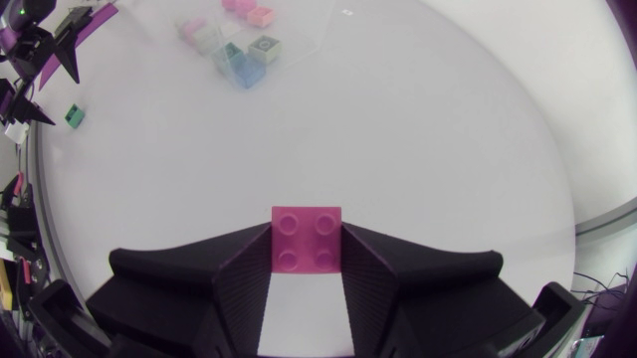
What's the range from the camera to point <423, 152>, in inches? 9.6in.
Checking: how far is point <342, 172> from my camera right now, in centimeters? 22.6cm.
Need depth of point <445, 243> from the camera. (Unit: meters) 0.207m.
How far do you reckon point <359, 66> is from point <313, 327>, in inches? 12.5in.
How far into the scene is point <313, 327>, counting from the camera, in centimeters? 16.9cm.
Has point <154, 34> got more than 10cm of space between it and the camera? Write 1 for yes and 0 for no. 1
